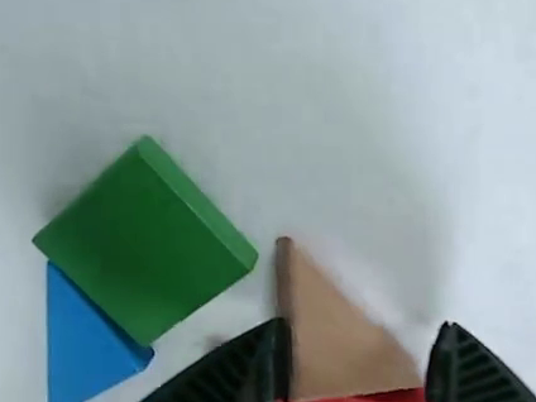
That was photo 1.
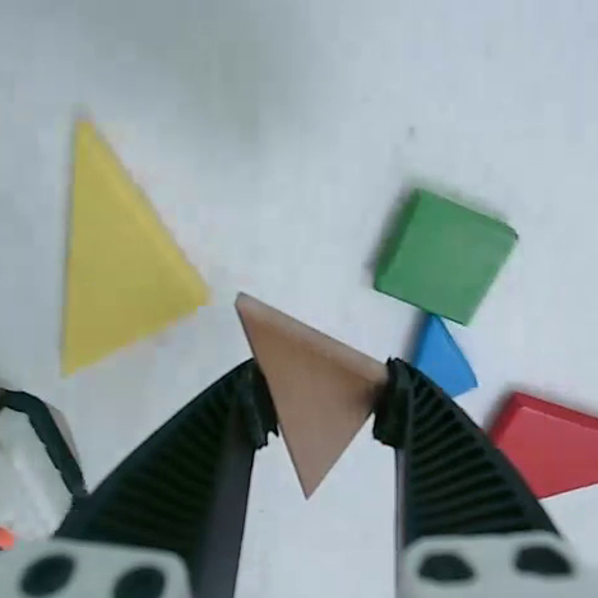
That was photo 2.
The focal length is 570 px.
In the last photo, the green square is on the right.
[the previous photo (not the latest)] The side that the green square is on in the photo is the left.
